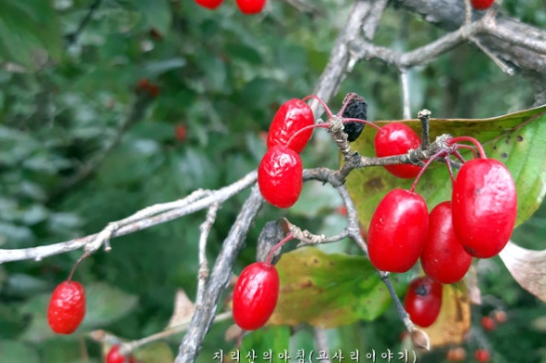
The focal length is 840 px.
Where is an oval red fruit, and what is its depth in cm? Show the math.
Pixel: (484, 206)
Endpoints: (484, 158), (484, 257)
Apparent size = 257 - 158 = 99 px
Real size ~ 1.5 cm
Distance = focal length * real size / apparent size = 840 * 1.5 / 99 = 12.7 cm
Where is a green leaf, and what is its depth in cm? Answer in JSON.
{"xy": [497, 141], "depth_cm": 16.4}
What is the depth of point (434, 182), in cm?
16.2
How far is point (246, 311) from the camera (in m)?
0.153
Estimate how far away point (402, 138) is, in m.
0.150
